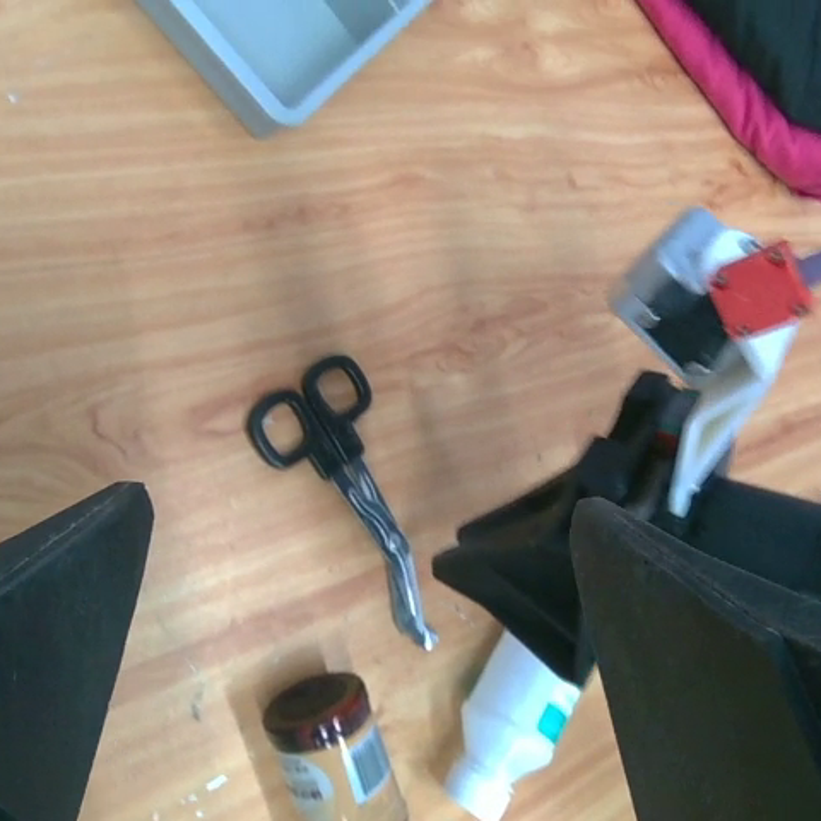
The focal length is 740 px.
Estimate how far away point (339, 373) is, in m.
0.347
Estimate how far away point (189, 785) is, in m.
0.302
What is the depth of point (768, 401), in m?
0.502
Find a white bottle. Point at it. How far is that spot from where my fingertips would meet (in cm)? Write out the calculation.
Where the fingertips would meet: pixel (356, 510), depth ≈ 14.9 cm
White bottle: pixel (520, 702), depth ≈ 33.8 cm
Ahead = object depth - fingertip depth = 33.8 - 14.9 = 18.9 cm
Right of the fingertips ≈ 7.4 cm
Down from the fingertips ≈ 11.2 cm
Distance = sqrt(ahead^2 + right^2 + down^2) = sqrt(18.9^2 + 7.4^2 + 11.2^2) = 23.2 cm
